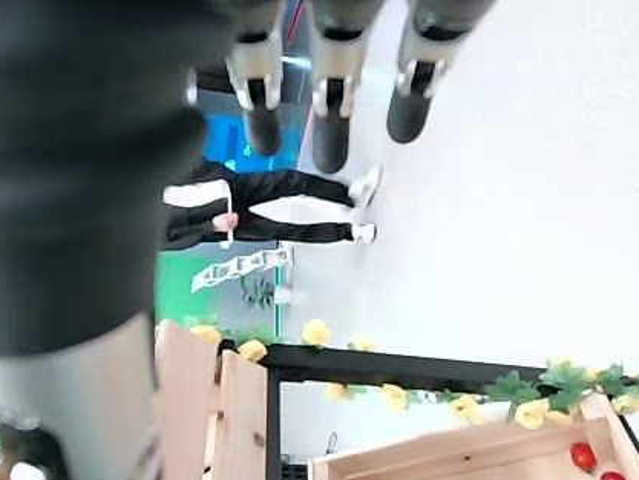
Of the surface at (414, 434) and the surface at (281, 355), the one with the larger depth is the surface at (414, 434).
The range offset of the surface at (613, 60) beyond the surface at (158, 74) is 50.9 in.
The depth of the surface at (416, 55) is 5.9 in.
